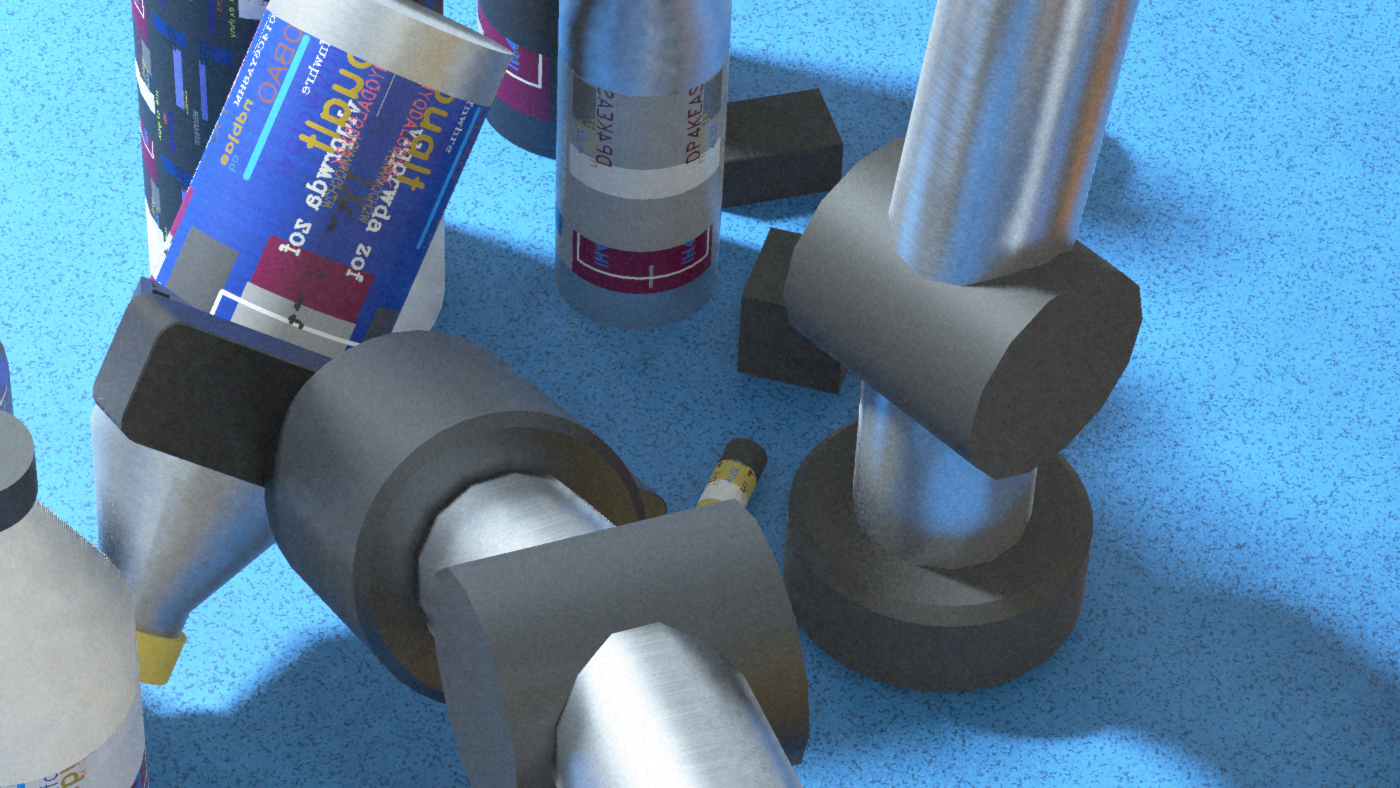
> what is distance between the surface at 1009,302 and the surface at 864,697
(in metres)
0.14 m
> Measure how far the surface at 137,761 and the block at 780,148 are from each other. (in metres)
0.36 m
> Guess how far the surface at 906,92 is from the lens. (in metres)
1.43 m
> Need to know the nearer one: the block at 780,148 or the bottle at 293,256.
The bottle
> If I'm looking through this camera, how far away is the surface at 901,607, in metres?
1.23 m
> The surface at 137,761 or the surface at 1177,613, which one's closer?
The surface at 137,761
